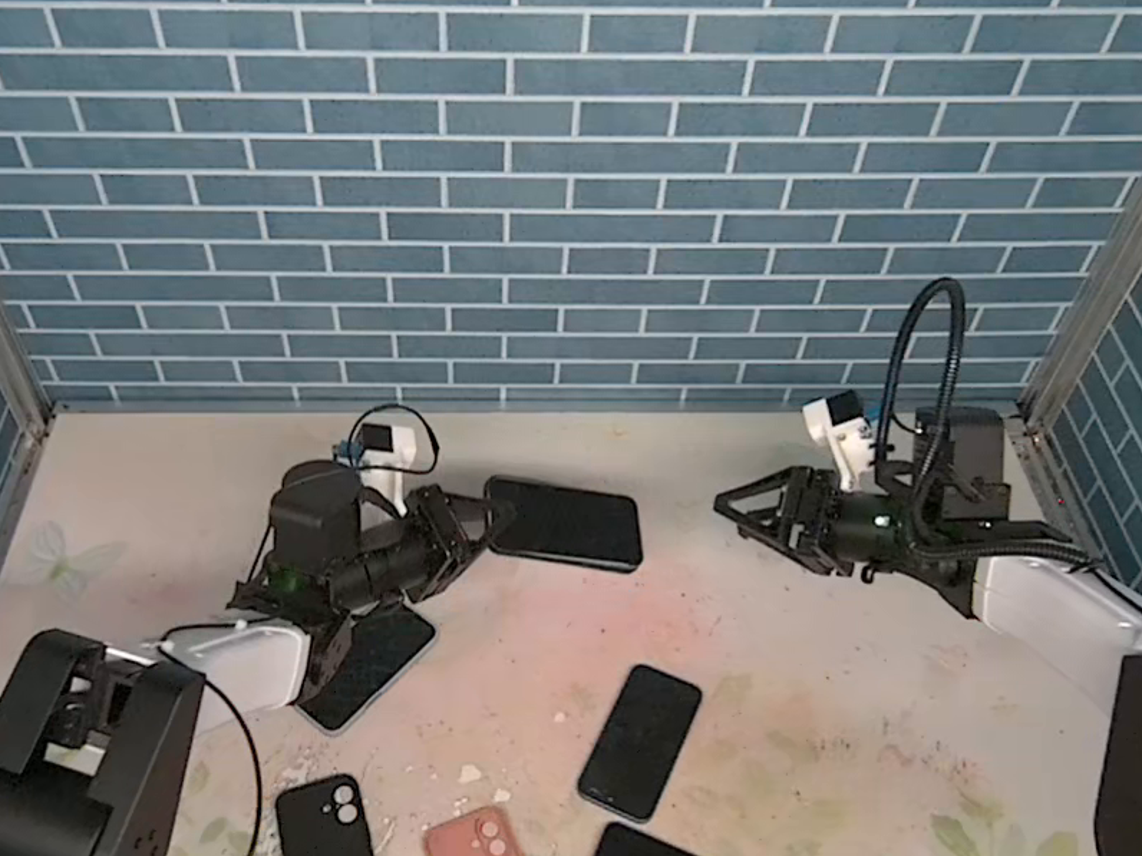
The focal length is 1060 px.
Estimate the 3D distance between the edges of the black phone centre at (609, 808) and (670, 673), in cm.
14.6
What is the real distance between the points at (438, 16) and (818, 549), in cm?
55.7
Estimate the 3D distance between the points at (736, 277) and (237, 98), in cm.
53.7
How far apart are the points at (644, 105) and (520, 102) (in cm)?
11.5
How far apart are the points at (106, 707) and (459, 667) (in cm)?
50.1
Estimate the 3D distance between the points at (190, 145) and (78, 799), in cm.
70.0
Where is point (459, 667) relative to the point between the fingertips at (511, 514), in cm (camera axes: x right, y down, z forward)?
-4.9, 15.1, 11.6
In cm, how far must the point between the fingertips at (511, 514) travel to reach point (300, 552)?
22.1
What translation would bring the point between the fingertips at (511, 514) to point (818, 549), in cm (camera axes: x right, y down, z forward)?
24.3, 2.8, -7.3
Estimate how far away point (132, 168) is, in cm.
103.0
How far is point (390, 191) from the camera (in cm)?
105.0
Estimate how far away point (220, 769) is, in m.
0.945
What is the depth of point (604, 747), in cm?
95.5
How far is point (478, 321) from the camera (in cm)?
118.8
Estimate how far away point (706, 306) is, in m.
1.161
